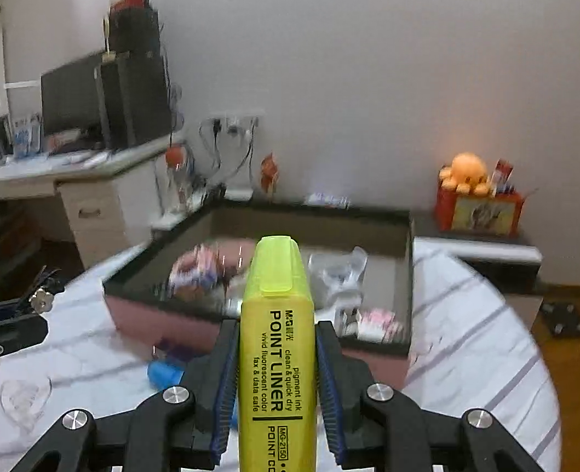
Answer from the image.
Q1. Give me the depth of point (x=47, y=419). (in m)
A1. 0.193

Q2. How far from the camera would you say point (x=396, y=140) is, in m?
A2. 1.263

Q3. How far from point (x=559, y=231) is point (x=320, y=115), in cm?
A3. 124.2

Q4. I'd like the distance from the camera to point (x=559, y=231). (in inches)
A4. 48.1

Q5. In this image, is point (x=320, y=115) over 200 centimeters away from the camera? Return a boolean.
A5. false

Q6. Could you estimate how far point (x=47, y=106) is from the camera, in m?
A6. 1.341

